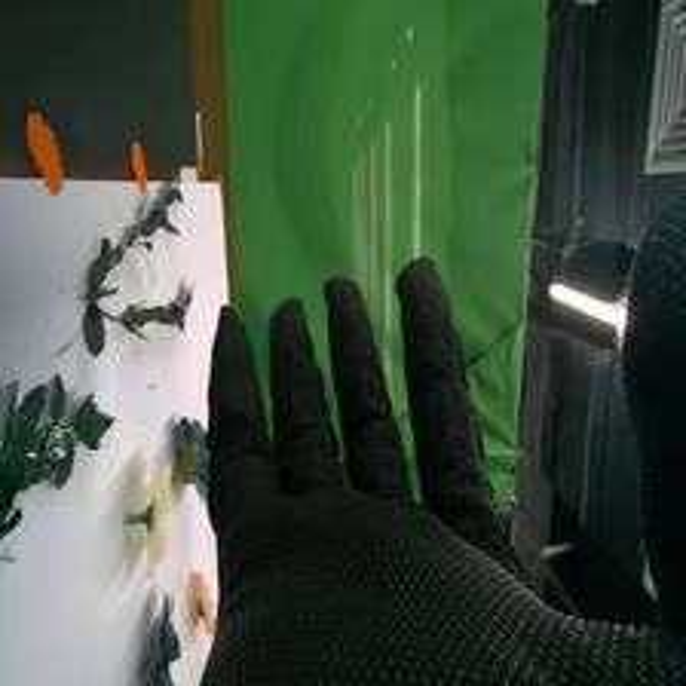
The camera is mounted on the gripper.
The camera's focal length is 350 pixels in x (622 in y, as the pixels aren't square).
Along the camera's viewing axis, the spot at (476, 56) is 1398 millimetres out.
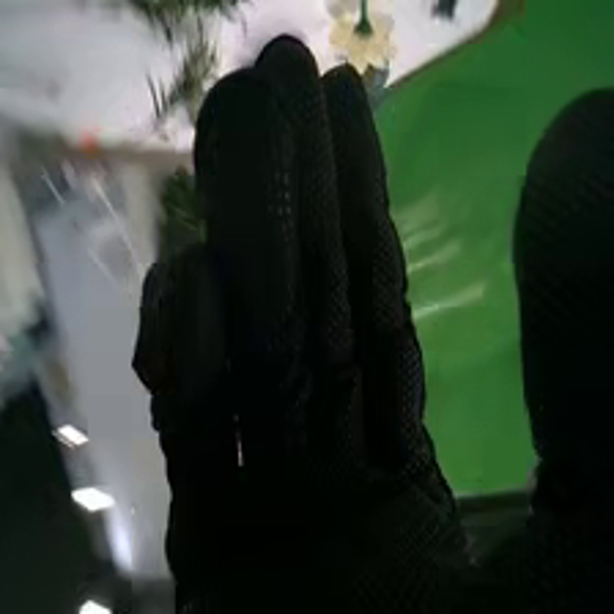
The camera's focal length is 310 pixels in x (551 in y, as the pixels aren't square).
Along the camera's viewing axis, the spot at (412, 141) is 1300 millimetres out.
